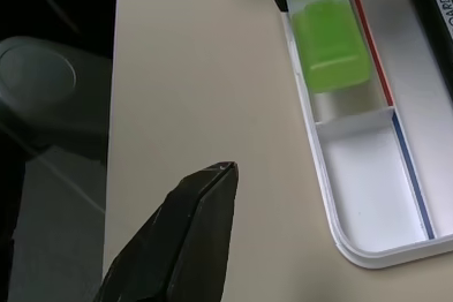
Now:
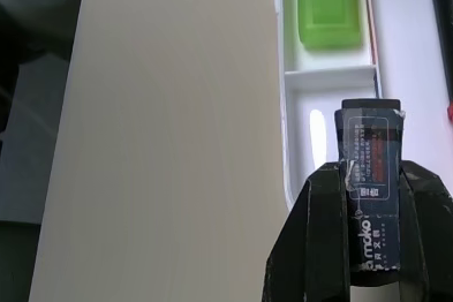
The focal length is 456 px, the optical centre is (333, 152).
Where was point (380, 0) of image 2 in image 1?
[383, 52]
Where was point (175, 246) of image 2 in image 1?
[236, 297]
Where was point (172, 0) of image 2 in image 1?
[196, 76]
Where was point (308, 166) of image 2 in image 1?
[348, 204]
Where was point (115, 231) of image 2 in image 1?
hidden
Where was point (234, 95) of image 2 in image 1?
[268, 151]
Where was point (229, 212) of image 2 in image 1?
[282, 258]
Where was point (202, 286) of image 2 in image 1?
out of view
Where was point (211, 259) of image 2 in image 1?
out of view
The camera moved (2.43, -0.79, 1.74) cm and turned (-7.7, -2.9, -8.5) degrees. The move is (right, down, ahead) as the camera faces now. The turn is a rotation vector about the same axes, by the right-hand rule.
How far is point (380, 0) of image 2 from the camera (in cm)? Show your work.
In image 1: (383, 52)
Lens distortion: small
With the camera's turn undone = (383, 52) rotated by (7.7, 2.9, 8.5) degrees = (429, -5)
Disparity in x = 429 − 380 = 49 px
Pixels from centre = 429 − 333 = 96 px
Depth = (focal length × move right − pixels from centre × move ahead) / disparity = (456 × 2.43 − 96 × 1.74) / 49 = (1108.08 − 167.04) / 49 = 941.04 / 49 = 19.2 cm
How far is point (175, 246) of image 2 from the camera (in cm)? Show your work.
In image 1: (236, 297)
Lens distortion: small
With the camera's turn undone = (236, 297) rotated by (7.7, 2.9, 8.5) degrees = (247, 218)
Disparity in x = 247 − 175 = 72 px
Pixels from centre = 247 − 333 = -86 px
Depth = (focal length × move right − pixels from centre × move ahead) / disparity = (456 × 2.43 − (-86) × 1.74) / 72 = (1108.08 − (-149.64)) / 72 = 1257.72 / 72 = 17.5 cm
